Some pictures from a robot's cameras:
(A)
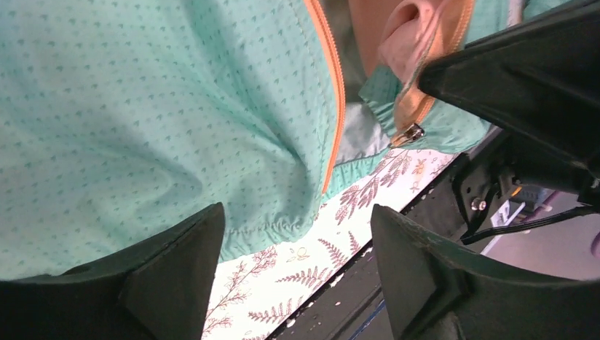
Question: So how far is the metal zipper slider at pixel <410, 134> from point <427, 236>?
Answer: About 0.089 m

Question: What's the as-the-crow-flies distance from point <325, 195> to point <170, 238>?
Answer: About 0.141 m

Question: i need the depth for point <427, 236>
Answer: About 0.100 m

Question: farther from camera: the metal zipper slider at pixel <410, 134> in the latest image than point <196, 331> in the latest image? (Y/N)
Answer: Y

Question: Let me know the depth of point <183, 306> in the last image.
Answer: About 0.098 m

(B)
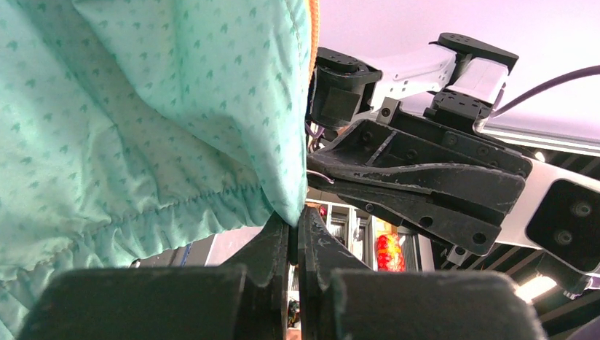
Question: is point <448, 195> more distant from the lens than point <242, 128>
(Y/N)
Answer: Y

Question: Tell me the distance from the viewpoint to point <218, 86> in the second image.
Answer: About 0.106 m

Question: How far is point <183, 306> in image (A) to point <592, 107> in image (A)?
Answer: About 0.176 m

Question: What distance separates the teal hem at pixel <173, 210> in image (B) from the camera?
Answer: About 0.151 m

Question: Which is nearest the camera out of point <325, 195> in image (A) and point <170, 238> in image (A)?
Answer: Point <170, 238> in image (A)

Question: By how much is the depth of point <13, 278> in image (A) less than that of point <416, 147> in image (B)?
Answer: 0.057 m

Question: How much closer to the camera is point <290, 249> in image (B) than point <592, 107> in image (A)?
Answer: 0.027 m

